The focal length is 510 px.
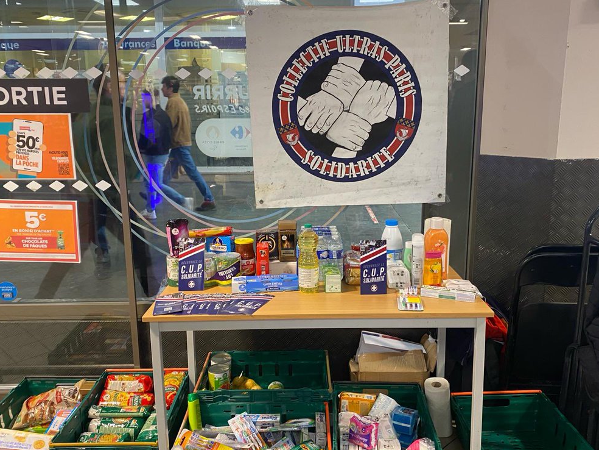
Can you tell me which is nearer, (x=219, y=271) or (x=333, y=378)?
(x=219, y=271)

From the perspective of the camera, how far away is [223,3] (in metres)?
2.67

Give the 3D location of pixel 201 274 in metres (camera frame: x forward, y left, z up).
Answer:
(2.31, 0.44, -0.22)

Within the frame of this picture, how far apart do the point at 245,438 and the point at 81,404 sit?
85 centimetres

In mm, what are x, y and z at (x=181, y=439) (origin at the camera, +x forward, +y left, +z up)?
(2270, 521, -949)

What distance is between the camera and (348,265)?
7.91ft

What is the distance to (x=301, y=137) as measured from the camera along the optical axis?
2743 millimetres

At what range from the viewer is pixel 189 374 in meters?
2.73

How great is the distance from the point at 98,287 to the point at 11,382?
2.62 ft

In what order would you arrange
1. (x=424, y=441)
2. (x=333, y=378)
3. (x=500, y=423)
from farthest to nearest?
(x=333, y=378)
(x=500, y=423)
(x=424, y=441)

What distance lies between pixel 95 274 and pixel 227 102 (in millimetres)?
1245

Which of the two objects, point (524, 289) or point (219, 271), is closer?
point (219, 271)

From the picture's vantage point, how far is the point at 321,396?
248cm

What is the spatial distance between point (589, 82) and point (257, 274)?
192 centimetres

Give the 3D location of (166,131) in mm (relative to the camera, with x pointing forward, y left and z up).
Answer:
(2788, 722, 507)

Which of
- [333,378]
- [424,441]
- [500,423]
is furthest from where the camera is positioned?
[333,378]

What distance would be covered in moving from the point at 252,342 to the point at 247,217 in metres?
0.74

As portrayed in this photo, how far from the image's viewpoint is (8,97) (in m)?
2.68

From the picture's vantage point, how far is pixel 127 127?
9.06ft

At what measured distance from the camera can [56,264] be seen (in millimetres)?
2937

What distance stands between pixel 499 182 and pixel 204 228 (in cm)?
162

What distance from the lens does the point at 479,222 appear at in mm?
2832
